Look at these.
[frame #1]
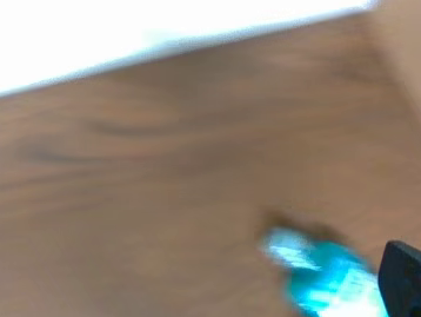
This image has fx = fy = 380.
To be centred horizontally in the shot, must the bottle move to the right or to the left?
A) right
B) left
B
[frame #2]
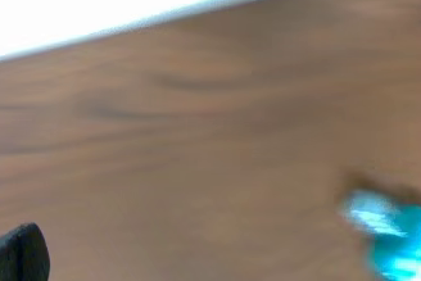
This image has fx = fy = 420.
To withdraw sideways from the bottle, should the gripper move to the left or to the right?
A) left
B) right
A
